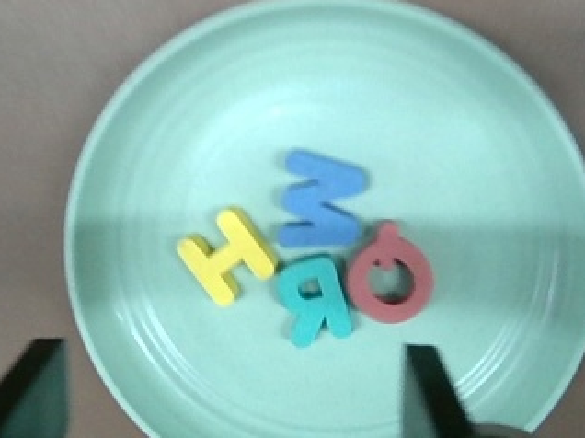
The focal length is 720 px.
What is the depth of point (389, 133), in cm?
27.7
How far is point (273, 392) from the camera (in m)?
0.296
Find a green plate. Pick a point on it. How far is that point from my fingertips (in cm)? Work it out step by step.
Where the fingertips would meet: at (235, 391), depth ≈ 16.4 cm
Green plate: at (370, 81), depth ≈ 27.3 cm
Forward = object depth - fingertip depth = 27.3 - 16.4 = 10.9 cm
Right of the fingertips ≈ 4.5 cm
Down from the fingertips ≈ -7.8 cm
Distance = sqrt(forward^2 + right^2 + down^2) = sqrt(10.9^2 + 4.5^2 + (-7.8)^2) = 14.1 cm
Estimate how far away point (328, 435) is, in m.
0.292
